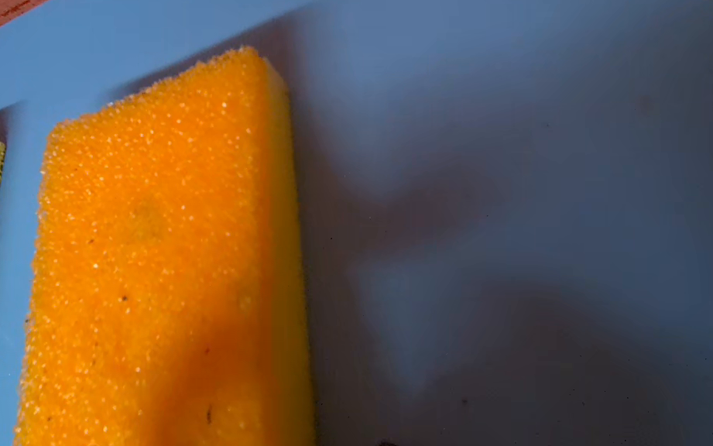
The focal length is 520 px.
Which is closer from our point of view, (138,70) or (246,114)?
(246,114)

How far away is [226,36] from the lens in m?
0.148

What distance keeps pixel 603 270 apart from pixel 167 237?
84mm

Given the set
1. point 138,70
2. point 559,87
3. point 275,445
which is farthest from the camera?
point 138,70

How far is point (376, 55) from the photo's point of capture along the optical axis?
0.426 ft

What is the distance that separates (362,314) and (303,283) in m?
0.014

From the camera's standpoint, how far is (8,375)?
141mm

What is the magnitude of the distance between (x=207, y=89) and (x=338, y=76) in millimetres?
33

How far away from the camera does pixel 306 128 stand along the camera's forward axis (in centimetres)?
13.1

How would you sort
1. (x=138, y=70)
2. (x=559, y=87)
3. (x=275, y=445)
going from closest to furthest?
(x=275, y=445) → (x=559, y=87) → (x=138, y=70)

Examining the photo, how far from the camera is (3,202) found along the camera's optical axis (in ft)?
0.532

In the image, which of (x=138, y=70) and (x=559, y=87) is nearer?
(x=559, y=87)

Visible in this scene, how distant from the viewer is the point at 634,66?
0.112 m

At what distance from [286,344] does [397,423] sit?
25mm

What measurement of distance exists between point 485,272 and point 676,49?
0.168 feet

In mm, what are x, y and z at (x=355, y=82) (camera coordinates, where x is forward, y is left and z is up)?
(130, 1, 33)

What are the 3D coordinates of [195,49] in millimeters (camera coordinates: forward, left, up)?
(150, 50, 50)

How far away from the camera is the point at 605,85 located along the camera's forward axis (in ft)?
0.370

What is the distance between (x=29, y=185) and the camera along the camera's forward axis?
16.0 cm

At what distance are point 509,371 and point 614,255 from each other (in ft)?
0.085

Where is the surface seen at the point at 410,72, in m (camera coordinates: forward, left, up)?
(0.126, -0.011, 0.033)

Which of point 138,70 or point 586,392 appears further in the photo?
point 138,70

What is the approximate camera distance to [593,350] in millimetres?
102
